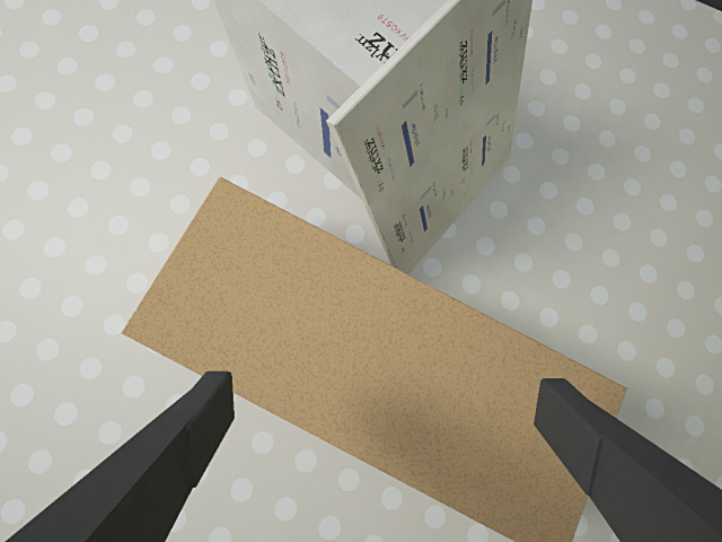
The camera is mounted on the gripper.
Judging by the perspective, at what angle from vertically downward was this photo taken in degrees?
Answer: 9 deg
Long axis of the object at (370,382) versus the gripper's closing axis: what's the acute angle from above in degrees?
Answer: 26 deg
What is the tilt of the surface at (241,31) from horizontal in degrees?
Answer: 90 deg
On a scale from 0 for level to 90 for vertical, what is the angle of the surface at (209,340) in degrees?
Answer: 0 deg
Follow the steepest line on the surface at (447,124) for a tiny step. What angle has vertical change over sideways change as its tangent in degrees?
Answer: 64 deg
